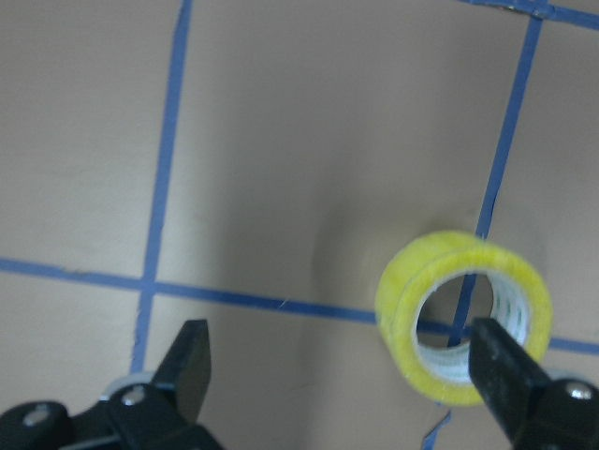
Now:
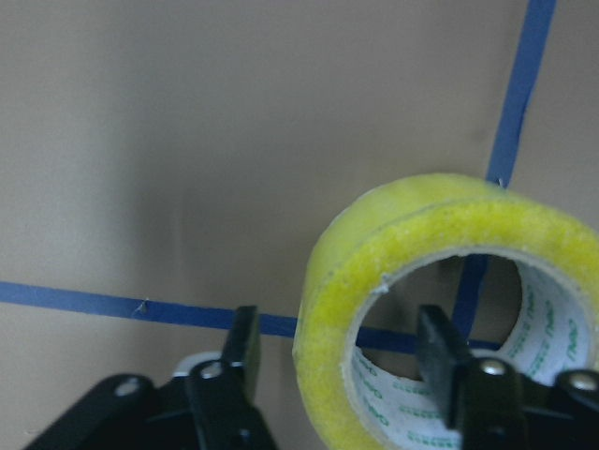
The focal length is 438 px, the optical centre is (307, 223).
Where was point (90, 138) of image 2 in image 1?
[266, 208]
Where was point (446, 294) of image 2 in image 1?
[453, 297]
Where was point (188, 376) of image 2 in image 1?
on the gripper
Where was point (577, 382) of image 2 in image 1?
on the gripper
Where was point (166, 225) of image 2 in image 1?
[302, 256]
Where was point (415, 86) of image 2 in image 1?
[440, 186]
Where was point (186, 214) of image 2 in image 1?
[314, 250]
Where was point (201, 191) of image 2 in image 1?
[324, 238]
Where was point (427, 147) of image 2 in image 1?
[445, 217]
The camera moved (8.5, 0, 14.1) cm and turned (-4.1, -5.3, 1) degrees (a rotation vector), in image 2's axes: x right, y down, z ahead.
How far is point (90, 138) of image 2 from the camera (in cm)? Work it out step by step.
Match in image 1: (266, 208)
Lens distortion: small
Corrected for the turn = (266, 208) rotated by (4.1, 5.3, -1) degrees = (306, 177)
Disparity in x = 306 − 90 = 216 px
Pixels from centre = 306 − 307 = -1 px
Depth = (focal length × move right − pixels from centre × move ahead) ÷ disparity = (438 × 8.5 − (-1) × 14.1) ÷ 216 = (3723 − (-14.1)) ÷ 216 = 3737.1 ÷ 216 = 17.3 cm
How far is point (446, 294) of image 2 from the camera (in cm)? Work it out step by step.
Match in image 1: (453, 297)
Lens distortion: small
Corrected for the turn = (453, 297) rotated by (4.1, 5.3, -1) degrees = (499, 264)
Disparity in x = 499 − 446 = 53 px
Pixels from centre = 499 − 307 = 192 px
Depth = (focal length × move right − pixels from centre × move ahead) ÷ disparity = (438 × 8.5 − 192 × 14.1) ÷ 53 = (3723 − 2707.2) ÷ 53 = 1015.8 ÷ 53 = 19.2 cm
